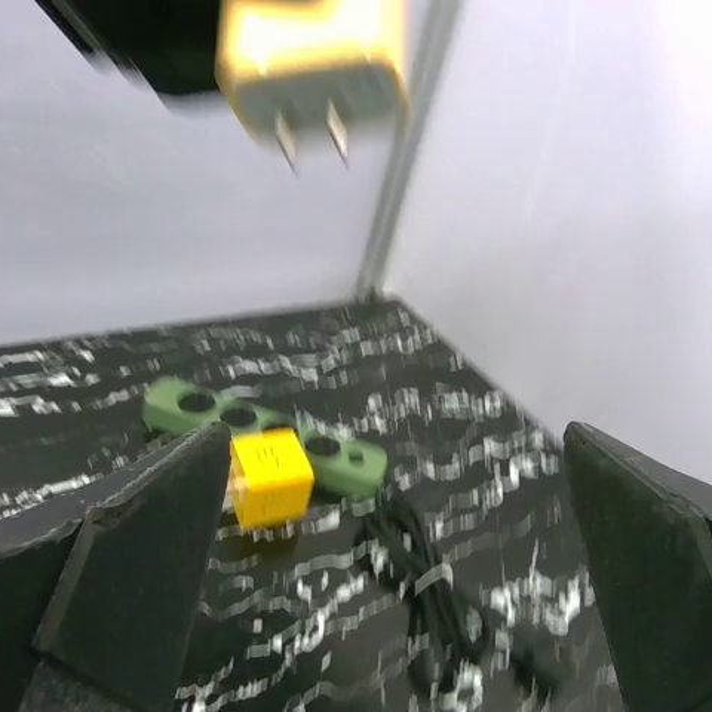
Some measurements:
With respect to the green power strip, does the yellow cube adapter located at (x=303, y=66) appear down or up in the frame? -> up
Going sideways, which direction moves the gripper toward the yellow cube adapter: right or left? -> left
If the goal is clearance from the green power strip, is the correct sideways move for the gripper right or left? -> right
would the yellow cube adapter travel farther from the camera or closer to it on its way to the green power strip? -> farther
